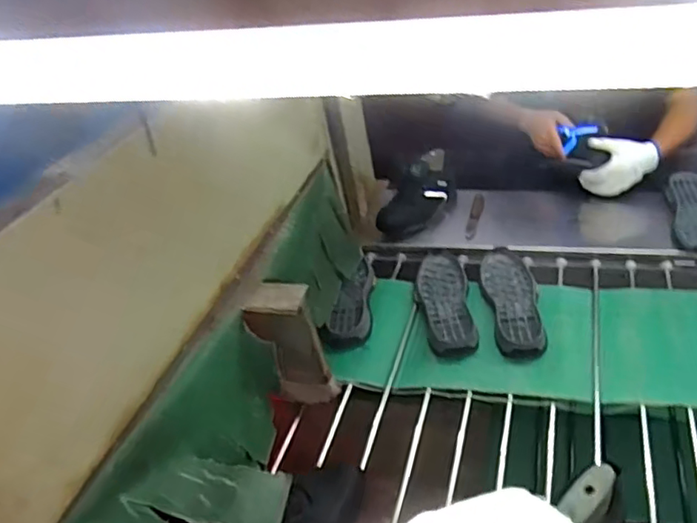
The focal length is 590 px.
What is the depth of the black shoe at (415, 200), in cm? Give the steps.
Edge pixels: (375, 225), (455, 185)
Real size across the line of sight ≈ 20.4 cm
Size in pixels = √((455 - 375)² + (225 - 185)²) = 89 px
Depth = focal length · real size / size in pixels = 590 · 20.4 / 89 = 135.2 cm
